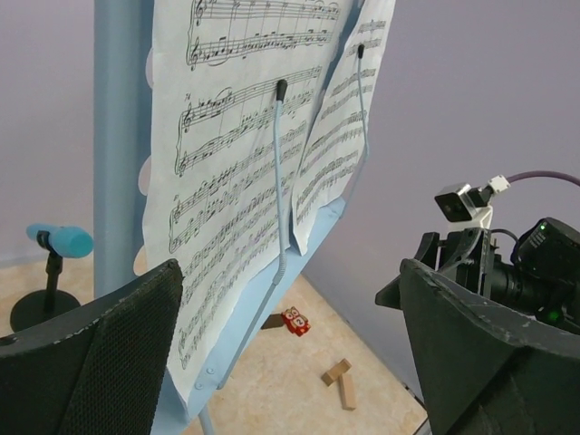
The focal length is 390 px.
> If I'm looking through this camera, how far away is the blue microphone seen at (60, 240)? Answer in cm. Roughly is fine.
About 54 cm
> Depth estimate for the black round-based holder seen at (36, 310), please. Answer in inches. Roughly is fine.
About 27 in
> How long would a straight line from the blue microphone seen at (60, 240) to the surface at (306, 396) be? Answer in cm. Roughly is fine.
About 56 cm
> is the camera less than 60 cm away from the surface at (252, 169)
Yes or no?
Yes
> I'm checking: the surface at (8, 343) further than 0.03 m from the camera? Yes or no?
Yes
